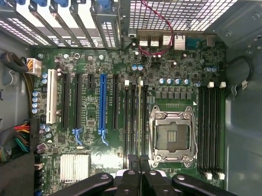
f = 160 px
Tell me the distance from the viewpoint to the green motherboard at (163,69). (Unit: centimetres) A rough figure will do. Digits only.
27
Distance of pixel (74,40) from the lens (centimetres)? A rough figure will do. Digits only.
24
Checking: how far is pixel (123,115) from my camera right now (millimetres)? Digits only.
269
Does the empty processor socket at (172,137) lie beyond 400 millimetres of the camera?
No.
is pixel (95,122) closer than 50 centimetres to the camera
Yes.
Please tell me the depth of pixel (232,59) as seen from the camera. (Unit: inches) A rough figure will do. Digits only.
10
